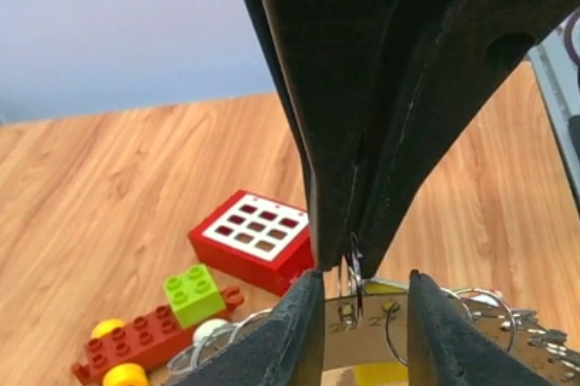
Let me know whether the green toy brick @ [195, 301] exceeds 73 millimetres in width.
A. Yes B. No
B
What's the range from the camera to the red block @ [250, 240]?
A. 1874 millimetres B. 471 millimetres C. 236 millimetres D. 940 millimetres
B
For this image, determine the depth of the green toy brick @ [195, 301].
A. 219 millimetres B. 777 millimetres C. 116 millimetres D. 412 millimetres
D
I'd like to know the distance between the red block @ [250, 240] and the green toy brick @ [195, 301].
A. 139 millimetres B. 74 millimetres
B
